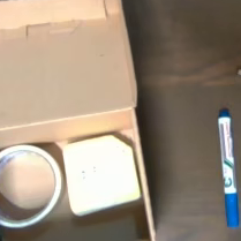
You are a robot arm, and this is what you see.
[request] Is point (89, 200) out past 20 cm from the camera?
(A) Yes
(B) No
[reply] A
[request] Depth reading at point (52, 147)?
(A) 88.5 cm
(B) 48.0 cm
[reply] B
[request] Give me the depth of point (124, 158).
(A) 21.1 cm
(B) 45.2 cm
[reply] B
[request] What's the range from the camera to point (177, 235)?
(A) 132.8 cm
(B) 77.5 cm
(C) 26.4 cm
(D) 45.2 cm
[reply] D
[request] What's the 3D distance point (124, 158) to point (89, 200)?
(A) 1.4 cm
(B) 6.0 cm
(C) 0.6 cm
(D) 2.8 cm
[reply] B
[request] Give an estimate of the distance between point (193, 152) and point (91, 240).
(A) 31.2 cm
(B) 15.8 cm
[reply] B
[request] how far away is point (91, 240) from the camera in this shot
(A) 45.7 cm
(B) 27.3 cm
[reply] A
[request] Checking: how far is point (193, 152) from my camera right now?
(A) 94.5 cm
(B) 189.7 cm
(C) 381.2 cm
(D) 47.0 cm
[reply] D
